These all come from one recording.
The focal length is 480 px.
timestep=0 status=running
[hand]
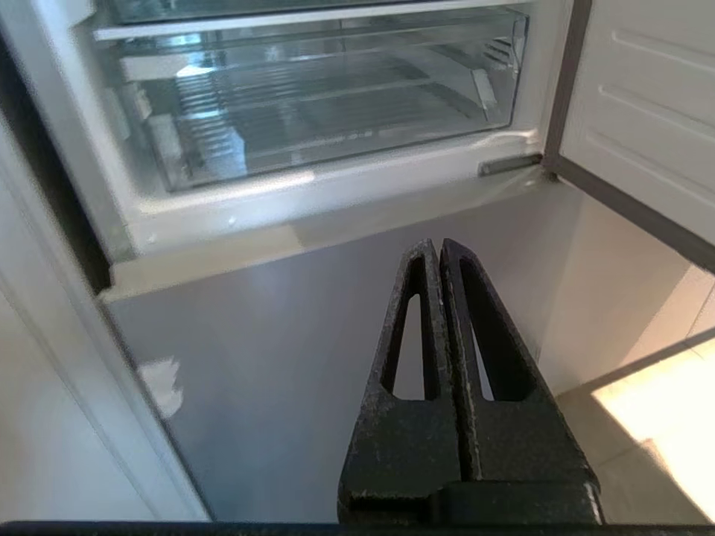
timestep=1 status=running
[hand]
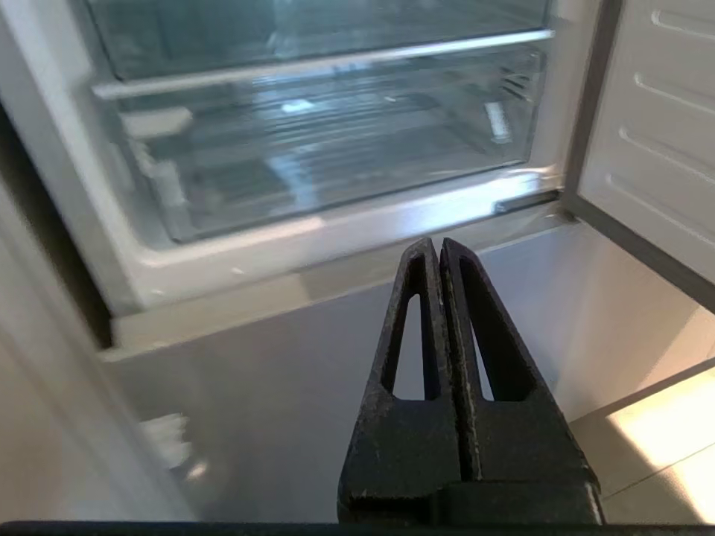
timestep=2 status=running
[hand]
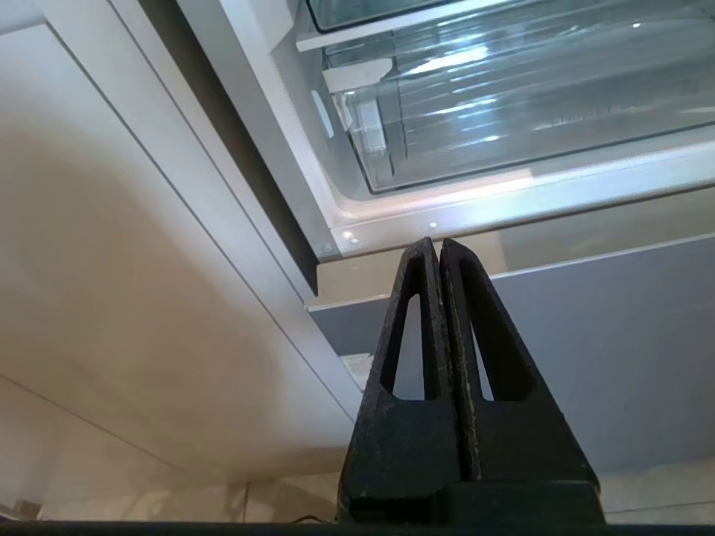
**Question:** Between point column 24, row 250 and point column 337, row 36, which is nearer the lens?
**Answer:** point column 337, row 36

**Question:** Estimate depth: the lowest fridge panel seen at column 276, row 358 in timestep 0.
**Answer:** about 611mm

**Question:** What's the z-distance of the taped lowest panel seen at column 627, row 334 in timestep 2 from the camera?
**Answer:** about 528mm

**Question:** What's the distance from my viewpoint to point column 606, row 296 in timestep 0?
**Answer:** about 928mm

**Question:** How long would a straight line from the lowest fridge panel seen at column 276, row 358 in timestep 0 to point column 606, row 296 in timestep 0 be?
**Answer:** about 680mm

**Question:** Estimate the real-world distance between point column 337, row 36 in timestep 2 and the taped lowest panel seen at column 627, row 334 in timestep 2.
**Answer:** about 441mm

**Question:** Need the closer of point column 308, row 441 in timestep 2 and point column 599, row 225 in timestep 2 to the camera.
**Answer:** point column 599, row 225 in timestep 2

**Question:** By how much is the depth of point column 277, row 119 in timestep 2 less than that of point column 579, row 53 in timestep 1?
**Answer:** 122mm

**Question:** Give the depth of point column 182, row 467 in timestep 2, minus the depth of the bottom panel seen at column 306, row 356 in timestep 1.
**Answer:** 574mm

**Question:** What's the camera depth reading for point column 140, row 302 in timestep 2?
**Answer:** about 621mm

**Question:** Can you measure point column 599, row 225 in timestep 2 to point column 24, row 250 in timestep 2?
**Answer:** about 596mm

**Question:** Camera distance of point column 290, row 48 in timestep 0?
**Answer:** about 497mm

